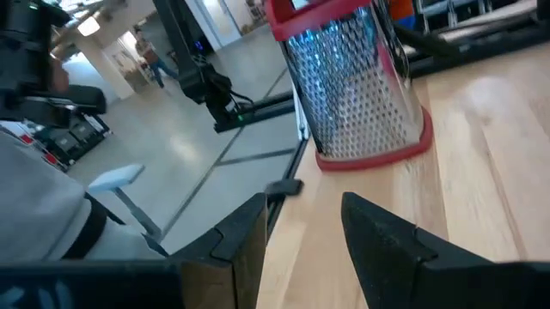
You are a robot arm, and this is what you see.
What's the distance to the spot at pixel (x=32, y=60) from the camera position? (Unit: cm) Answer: around 34.2cm
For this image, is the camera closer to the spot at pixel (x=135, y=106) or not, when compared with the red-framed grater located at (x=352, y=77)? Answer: no
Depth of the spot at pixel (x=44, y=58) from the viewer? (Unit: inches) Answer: around 13.8in
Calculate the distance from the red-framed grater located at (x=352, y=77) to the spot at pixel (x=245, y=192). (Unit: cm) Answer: around 165.4cm
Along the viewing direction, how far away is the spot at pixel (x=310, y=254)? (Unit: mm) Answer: around 285mm
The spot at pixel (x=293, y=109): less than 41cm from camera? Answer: no
